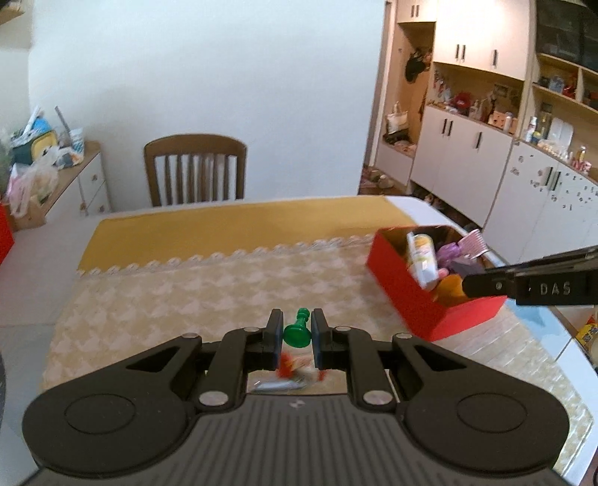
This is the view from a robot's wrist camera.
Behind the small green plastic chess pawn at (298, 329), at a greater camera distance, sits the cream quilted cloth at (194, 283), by 0.244 m.
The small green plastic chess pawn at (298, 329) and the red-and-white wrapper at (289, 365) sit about 0.157 m from each other.
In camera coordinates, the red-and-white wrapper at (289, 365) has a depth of 0.270 m.
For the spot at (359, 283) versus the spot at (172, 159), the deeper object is the spot at (172, 159).
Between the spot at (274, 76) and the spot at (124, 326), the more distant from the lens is the spot at (274, 76).
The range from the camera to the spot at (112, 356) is 0.258 m.
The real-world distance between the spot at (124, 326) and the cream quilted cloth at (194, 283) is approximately 0.119 m.
